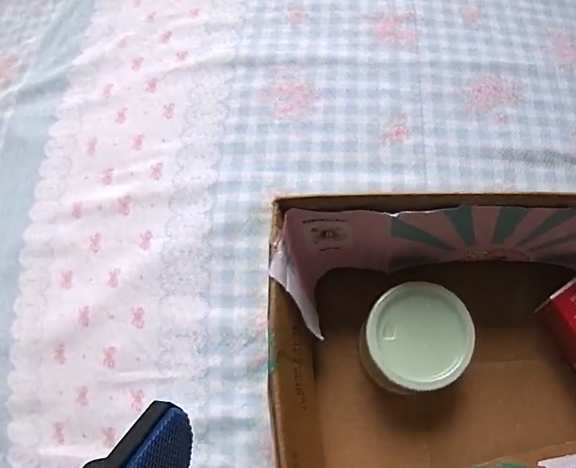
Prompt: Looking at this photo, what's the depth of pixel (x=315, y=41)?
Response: It's 444 millimeters away.

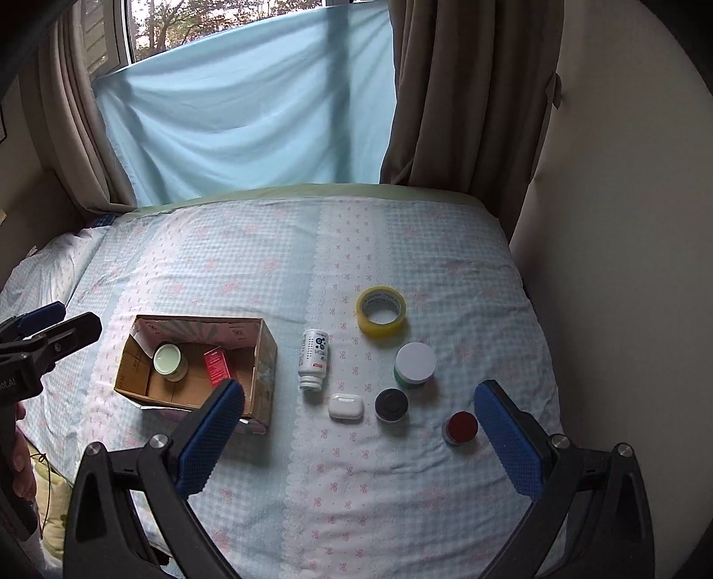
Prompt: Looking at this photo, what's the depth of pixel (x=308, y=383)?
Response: It's 448 millimeters away.

